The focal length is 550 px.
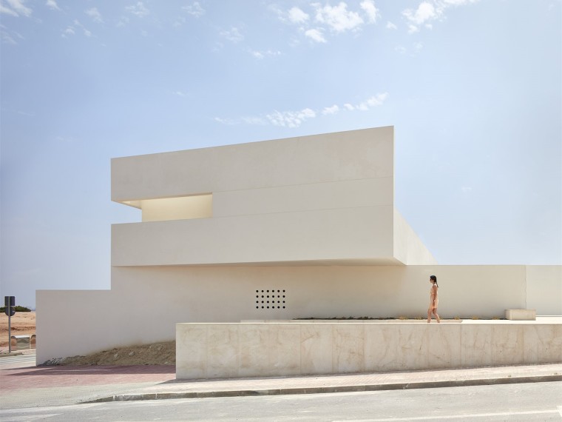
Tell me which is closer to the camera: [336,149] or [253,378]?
[253,378]

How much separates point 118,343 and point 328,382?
559 inches

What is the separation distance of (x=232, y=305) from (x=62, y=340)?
24.1 feet

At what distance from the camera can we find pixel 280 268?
883 inches

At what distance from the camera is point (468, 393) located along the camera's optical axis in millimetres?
9562

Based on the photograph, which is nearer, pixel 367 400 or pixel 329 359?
pixel 367 400

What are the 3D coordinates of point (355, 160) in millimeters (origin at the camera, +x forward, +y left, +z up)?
(19531, -2650, 1806)

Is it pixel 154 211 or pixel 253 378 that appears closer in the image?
pixel 253 378

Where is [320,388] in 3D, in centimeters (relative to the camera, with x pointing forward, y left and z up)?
(1063, -77, -344)

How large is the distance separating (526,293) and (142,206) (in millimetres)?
16703

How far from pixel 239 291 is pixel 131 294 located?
4.62 meters

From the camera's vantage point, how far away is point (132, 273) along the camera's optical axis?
23266 mm

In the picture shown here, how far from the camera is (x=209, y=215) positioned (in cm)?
2331

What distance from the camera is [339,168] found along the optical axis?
19734 mm

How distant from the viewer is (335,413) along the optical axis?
8.45 metres

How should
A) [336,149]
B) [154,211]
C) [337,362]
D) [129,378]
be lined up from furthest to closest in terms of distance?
[154,211], [336,149], [129,378], [337,362]

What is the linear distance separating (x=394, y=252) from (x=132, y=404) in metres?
11.1

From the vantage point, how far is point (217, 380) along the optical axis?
12.6 meters

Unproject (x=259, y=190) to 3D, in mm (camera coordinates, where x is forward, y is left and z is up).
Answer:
(20812, 801, 773)

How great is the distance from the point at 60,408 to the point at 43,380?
273 inches

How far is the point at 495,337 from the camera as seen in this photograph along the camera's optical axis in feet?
40.5

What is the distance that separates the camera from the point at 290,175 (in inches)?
803

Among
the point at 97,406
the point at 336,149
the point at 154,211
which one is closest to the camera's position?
the point at 97,406
